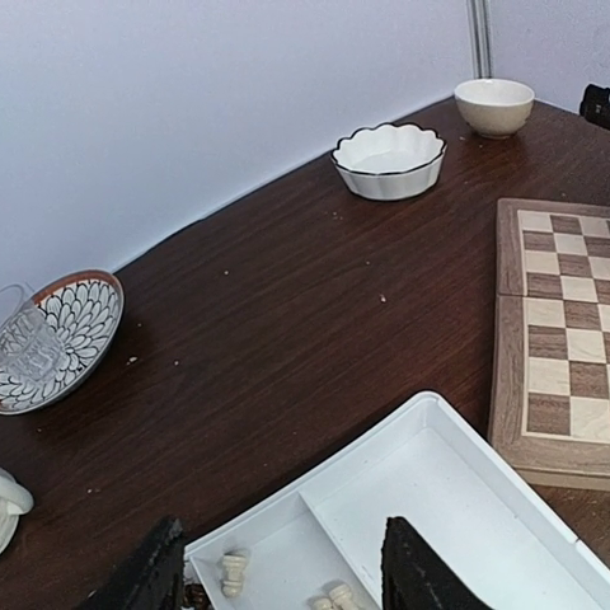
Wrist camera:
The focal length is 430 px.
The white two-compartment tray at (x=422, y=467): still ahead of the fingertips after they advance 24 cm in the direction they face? no
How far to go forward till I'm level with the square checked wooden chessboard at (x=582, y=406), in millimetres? 125 mm
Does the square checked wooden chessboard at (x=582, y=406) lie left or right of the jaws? right
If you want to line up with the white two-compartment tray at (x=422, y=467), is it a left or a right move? right
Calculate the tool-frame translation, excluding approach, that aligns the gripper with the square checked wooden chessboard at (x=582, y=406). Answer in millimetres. right by 198 mm, down by 61 mm
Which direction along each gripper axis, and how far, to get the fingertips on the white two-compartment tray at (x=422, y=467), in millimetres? right by 92 mm, down by 111 mm, forward by 135 mm
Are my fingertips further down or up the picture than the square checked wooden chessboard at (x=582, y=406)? down
